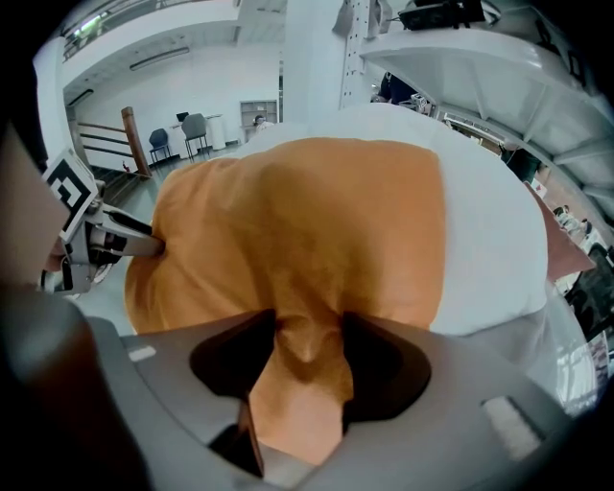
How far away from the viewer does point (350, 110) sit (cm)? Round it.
about 23 cm
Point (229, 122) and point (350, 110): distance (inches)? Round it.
about 152 in
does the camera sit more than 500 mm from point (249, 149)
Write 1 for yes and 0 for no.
0
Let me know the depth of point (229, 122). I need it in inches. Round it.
about 99 in
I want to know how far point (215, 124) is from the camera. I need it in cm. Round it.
about 213 cm
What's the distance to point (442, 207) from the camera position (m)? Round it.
about 0.11 m
